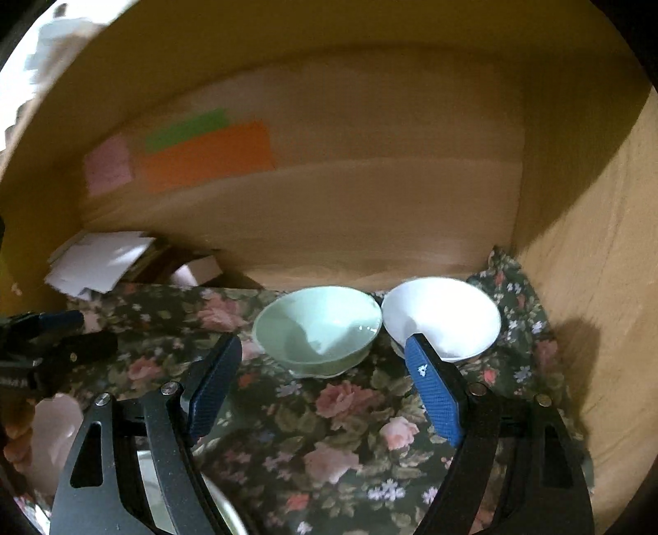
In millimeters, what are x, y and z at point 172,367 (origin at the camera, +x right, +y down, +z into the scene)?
(-202, 128, 285)

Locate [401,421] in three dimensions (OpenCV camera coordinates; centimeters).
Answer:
(7.7, 14.4, 20.8)

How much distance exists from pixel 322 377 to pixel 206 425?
206 millimetres

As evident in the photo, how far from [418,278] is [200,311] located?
0.30 metres

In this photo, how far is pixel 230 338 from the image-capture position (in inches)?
3.88

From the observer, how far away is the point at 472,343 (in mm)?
250

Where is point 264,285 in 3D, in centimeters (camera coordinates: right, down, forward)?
(-8.8, 2.0, 38.4)

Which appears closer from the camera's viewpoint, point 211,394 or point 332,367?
point 211,394

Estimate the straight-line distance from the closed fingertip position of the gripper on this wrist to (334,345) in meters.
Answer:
0.19

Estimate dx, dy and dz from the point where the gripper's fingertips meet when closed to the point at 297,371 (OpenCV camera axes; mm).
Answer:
(-26, 64, 114)

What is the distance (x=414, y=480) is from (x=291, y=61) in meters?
0.42

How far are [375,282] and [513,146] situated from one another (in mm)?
272

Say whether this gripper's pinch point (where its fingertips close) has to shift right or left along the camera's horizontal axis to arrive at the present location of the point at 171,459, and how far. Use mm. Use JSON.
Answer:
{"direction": "left", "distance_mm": 39}

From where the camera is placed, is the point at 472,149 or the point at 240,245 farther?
the point at 240,245

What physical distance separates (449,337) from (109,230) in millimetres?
600

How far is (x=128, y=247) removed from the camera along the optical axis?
0.28 meters

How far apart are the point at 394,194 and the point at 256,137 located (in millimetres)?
177

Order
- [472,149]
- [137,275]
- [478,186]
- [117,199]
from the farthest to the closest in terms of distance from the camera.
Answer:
[117,199], [137,275], [478,186], [472,149]

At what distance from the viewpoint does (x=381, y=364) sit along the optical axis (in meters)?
0.27

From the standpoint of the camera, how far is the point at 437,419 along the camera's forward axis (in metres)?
0.07

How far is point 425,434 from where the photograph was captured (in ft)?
0.62

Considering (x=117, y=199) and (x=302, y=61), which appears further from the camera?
(x=117, y=199)

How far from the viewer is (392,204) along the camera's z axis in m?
0.29

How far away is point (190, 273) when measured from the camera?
30.1 cm

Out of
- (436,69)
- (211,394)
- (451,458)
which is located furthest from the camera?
(436,69)

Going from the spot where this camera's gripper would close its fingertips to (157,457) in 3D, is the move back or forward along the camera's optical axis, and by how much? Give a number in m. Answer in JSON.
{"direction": "back", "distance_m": 0.088}

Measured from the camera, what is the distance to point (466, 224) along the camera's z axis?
288 mm
